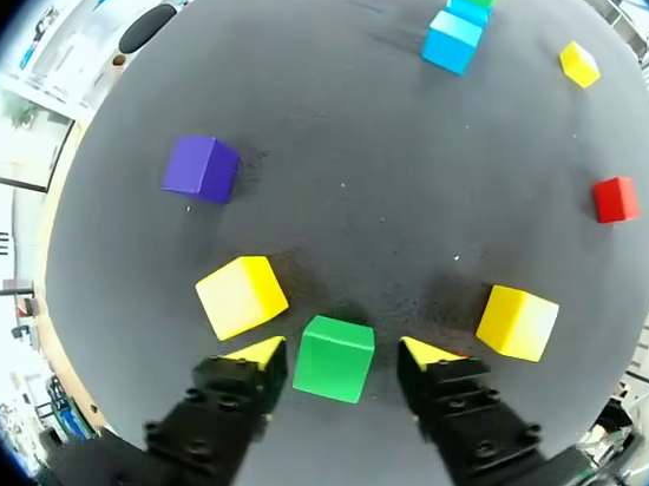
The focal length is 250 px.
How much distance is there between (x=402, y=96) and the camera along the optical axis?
12.5cm

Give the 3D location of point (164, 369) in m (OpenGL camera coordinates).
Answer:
(-0.125, -0.096, -0.143)

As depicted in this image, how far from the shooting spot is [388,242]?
12.2 centimetres

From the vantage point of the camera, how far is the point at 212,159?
11.4 cm

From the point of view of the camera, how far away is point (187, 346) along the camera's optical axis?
0.458 ft

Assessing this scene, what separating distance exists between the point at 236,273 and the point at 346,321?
6.0 centimetres

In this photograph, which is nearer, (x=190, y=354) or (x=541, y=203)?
(x=541, y=203)

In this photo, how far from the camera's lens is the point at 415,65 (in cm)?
12.5

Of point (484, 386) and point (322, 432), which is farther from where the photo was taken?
point (322, 432)

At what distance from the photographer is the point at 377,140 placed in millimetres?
126

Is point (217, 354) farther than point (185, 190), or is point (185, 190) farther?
point (217, 354)

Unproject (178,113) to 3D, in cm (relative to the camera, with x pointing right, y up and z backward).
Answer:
(-11.7, 10.1, -15.2)

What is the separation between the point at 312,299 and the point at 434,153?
0.338ft

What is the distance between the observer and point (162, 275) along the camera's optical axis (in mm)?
145

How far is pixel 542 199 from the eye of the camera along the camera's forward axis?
0.107 m

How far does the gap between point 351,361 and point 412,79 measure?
161 mm

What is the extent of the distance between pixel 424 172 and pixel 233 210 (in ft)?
0.357
